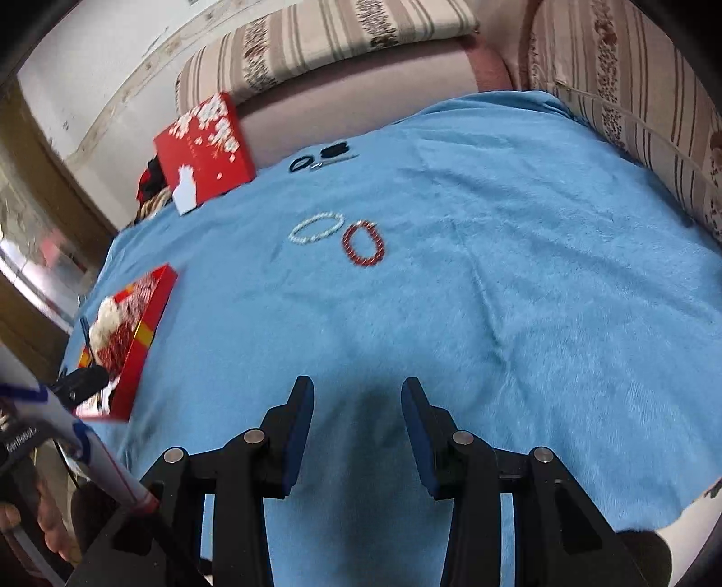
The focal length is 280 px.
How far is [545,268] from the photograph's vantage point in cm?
17.8

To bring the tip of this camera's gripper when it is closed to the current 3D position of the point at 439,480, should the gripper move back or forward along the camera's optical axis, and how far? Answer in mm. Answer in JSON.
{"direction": "back", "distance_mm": 67}

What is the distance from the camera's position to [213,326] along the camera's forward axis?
0.277 meters

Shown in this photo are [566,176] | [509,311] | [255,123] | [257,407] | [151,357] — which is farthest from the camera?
[255,123]

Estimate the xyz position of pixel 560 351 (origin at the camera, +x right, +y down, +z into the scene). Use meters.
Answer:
(0.130, 0.027, 0.140)

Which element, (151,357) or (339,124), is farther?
(339,124)

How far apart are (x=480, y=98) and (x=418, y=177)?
347mm

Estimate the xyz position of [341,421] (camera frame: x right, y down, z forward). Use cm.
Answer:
(-1.0, 7.3, 17.3)

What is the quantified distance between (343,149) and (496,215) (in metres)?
0.319

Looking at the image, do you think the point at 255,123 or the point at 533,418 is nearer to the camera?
the point at 533,418

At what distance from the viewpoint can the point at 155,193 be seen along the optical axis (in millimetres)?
698

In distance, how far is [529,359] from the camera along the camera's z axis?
0.481 feet

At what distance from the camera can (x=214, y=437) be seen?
0.195 meters

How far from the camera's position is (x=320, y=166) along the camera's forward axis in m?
0.417

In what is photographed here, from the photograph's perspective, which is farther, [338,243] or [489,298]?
[338,243]

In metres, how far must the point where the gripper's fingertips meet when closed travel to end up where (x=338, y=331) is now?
0.093

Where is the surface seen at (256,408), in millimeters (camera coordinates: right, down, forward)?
(-80, 78, 200)

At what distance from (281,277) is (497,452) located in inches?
10.23

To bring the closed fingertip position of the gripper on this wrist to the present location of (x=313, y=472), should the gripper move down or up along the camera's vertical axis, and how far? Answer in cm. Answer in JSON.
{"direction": "down", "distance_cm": 6.9}

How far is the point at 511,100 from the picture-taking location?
0.364 m

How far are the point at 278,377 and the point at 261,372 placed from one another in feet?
0.063

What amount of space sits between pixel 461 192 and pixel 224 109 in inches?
20.13

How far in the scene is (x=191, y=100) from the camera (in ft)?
1.420

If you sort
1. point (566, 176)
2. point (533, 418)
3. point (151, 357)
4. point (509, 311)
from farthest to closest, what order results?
point (151, 357) > point (566, 176) > point (509, 311) > point (533, 418)

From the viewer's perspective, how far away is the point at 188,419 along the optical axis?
8.40 inches

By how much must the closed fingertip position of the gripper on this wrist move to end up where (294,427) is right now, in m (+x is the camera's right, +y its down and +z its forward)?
(-0.022, 0.002, -0.045)
